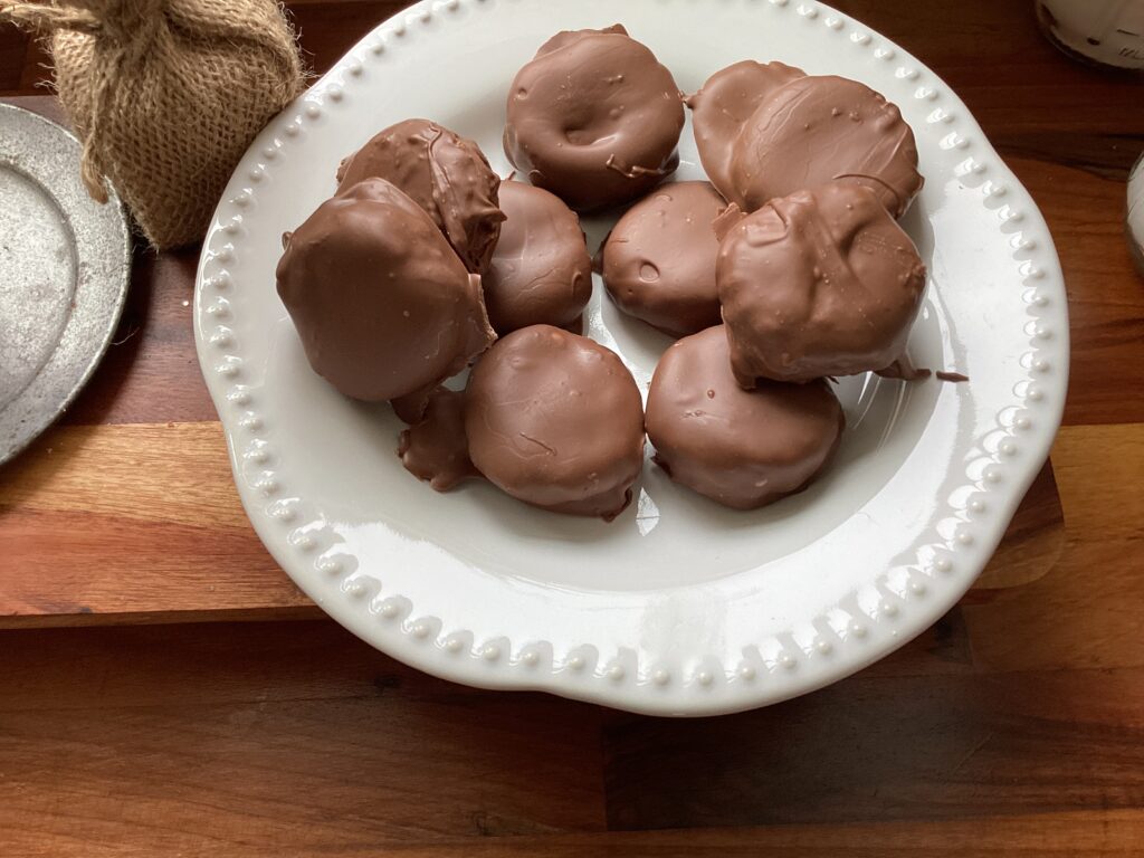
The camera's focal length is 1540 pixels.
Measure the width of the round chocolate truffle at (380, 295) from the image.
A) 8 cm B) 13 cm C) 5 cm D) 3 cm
C) 5 cm

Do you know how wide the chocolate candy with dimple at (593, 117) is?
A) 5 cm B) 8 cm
A) 5 cm

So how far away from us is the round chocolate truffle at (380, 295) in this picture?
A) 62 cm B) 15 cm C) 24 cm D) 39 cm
D) 39 cm

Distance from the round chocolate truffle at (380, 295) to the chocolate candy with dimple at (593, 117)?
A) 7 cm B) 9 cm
B) 9 cm

